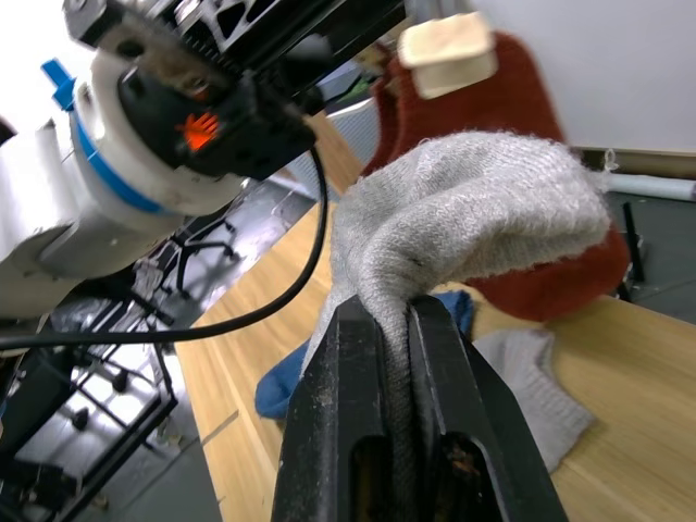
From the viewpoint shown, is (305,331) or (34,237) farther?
(305,331)

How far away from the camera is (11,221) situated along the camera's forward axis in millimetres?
152

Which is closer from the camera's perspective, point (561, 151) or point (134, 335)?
point (561, 151)

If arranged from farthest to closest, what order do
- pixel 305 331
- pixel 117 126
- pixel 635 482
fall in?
pixel 305 331, pixel 635 482, pixel 117 126

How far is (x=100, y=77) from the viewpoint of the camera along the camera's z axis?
0.135m

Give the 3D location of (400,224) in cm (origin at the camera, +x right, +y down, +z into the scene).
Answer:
(1.0, -0.7, 8.5)

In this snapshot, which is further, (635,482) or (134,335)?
(635,482)

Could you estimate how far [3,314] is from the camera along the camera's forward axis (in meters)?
0.173

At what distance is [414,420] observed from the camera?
2.63 inches

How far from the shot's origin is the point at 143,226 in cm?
16.5

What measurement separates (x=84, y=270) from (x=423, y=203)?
0.510 feet

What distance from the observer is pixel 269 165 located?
15.4 centimetres

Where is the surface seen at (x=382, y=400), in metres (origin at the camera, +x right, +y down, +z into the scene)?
(0.005, 0.020, 0.061)

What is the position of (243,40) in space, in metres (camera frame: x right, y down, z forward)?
(-0.029, -0.060, 0.116)

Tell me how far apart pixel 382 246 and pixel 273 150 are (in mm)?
76

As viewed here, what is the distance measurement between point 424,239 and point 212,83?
0.082 meters

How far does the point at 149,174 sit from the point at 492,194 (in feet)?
0.388

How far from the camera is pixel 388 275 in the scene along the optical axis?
0.084 meters

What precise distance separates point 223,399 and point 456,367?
46.4 cm

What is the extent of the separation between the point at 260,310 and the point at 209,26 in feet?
0.361

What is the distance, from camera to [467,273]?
92 mm

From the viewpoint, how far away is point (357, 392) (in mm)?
62

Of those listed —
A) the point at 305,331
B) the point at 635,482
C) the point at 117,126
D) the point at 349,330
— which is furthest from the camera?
the point at 305,331
